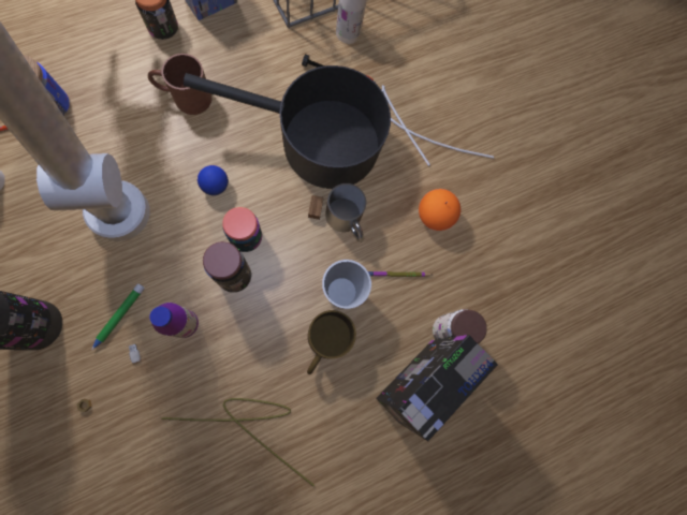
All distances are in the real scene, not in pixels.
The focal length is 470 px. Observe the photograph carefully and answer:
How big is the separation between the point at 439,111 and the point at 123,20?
26.75 inches

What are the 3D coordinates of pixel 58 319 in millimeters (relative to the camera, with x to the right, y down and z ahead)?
(-497, 108, 821)

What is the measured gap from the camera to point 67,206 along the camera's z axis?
71.2cm

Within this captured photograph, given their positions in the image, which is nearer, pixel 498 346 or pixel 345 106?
pixel 498 346

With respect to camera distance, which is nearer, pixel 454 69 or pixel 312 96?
pixel 312 96

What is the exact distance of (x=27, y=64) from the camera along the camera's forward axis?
1.761 feet

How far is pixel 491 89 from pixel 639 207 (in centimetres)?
39.7

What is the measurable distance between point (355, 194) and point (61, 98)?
0.58 m

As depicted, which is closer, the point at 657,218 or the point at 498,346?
the point at 498,346

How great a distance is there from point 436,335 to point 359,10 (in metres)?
0.64

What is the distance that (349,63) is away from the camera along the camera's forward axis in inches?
39.18

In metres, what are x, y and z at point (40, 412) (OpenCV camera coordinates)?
(-0.516, 0.264, 0.800)

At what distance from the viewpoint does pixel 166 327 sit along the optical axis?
0.73 m

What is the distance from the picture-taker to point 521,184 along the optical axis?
3.188 ft

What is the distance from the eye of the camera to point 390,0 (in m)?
1.04

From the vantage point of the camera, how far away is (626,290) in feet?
3.09

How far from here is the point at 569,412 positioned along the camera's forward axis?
2.890ft
